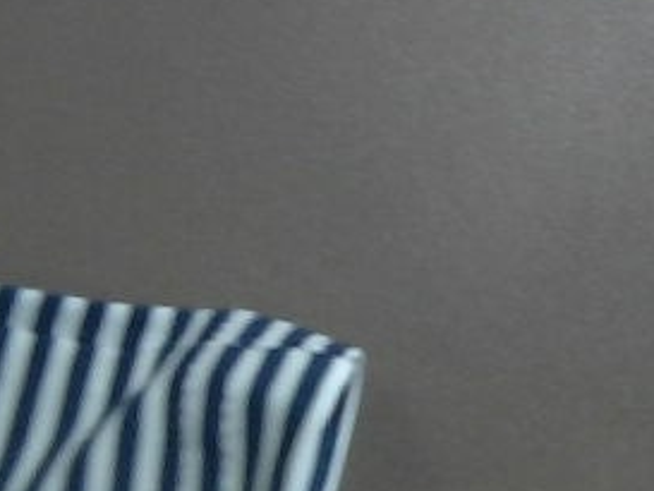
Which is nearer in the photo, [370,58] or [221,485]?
[221,485]

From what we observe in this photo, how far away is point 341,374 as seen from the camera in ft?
0.527

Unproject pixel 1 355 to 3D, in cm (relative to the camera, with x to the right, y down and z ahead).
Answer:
(-4.6, 1.5, 16.5)

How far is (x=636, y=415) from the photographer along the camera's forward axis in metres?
0.180

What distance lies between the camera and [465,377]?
17.7 centimetres

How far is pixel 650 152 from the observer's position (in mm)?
185

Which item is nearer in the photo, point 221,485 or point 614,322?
point 221,485

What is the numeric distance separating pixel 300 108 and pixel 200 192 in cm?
2.1

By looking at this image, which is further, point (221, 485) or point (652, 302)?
point (652, 302)

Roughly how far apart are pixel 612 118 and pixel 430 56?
3.3cm

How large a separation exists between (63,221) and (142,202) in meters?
0.012

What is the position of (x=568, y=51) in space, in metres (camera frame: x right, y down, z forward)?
(0.041, -0.033, 0.185)

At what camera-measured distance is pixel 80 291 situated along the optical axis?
0.173m

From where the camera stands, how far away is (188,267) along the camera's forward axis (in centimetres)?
17.5

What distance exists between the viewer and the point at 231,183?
0.580 feet

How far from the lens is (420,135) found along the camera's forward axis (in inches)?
7.13

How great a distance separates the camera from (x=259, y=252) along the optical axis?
0.176 metres

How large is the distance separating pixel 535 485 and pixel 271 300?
51 millimetres

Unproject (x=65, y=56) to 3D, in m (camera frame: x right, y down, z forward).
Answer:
(-0.040, -0.029, 0.176)

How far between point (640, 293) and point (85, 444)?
0.091m

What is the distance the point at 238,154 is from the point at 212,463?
4.8 cm
